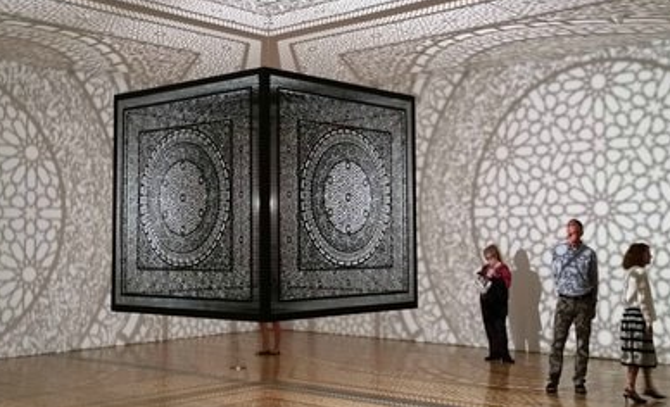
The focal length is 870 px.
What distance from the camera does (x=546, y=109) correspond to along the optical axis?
8.09 m

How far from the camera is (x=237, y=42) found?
7317 mm

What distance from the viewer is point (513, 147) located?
8.29 meters

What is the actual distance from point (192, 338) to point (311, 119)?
618 centimetres

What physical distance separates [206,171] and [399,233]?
36.9 inches

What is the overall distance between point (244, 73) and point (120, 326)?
5.96 metres

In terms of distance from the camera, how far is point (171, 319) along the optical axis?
30.3ft

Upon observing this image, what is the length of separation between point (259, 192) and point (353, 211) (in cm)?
62

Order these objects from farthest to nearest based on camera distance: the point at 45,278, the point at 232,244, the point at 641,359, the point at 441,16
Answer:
the point at 45,278 → the point at 441,16 → the point at 641,359 → the point at 232,244

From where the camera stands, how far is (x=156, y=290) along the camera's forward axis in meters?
3.73

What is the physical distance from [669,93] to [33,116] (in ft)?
18.4

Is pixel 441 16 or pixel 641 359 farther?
pixel 441 16

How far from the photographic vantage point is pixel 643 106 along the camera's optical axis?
7.49 metres

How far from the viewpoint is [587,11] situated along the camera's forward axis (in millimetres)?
6382

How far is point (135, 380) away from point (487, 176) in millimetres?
3936

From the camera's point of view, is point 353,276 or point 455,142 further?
point 455,142

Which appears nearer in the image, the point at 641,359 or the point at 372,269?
the point at 372,269

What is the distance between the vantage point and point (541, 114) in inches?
320

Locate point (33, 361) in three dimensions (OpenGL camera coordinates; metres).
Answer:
(-2.63, -1.38, -7.49)

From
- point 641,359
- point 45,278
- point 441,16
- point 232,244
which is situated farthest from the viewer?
point 45,278

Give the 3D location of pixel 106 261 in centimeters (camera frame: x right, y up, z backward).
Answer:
(-227, -57, -856)

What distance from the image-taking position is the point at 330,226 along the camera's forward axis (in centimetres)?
357

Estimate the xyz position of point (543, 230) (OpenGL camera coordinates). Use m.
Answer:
(1.91, -0.25, -8.06)
